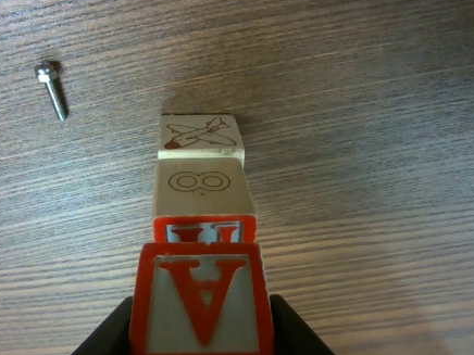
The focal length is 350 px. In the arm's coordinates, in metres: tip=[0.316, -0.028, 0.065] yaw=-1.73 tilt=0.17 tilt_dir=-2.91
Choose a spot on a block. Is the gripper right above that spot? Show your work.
Block: at (201, 319)
Where the gripper would land: (197, 162)
Error right in the picture ≈ -0.002 m
Error up in the picture ≈ 0.016 m (as if seen from straight overhead; perspective puts the point's pixel below the landing spot)
Picture right, in the arm's axes = (cos(yaw), sin(yaw)) = (cos(-1.73), sin(-1.73)) = (-0.159, -0.987)
Picture up, in the arm's axes = (-sin(yaw), cos(yaw)) = (0.987, -0.159)
Move = error right × picture right + error up × picture up = -0.002 × (-0.159, -0.987) + 0.016 × (0.987, -0.159) = (0.016, -0.001) m
Target = tip + move = (0.316, -0.028) + (0.016, -0.001) = (0.332, -0.029) m
Distance to move = √(0.016² + (-0.001)²) = 0.016 m
Lined up (within 0.02 m)? 0.016 < 0.02, so yes
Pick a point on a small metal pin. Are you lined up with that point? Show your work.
Small metal pin: at (47, 73)
Where the gripper would land: (197, 162)
Error right in the picture ≈ -0.053 m
Error up in the picture ≈ 0.044 m
Picture right, in the arm's axes = (cos(yaw), sin(yaw)) = (cos(-1.73), sin(-1.73)) = (-0.159, -0.987)
Picture up, in the arm's axes = (-sin(yaw), cos(yaw)) = (0.987, -0.159)
Move = error right × picture right + error up × picture up = -0.053 × (-0.159, -0.987) + 0.044 × (0.987, -0.159) = (0.052, 0.045) m
Target = tip + move = (0.316, -0.028) + (0.052, 0.045) = (0.368, 0.017) m
Distance to move = √(0.052² + 0.045²) = 0.069 m
Lined up (within 0.02 m)? 0.069 ≥ 0.02, so no
